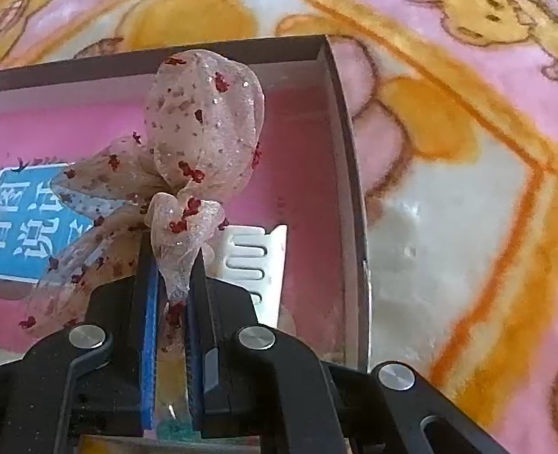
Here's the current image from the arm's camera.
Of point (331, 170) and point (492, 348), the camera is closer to point (492, 348).
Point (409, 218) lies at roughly 0.223 metres from the camera.
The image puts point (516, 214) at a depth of 0.218 metres.
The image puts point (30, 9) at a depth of 0.396 metres.
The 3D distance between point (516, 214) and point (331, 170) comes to 0.106 metres.
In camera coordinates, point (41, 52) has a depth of 0.339 metres.
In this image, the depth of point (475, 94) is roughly 0.270 metres.
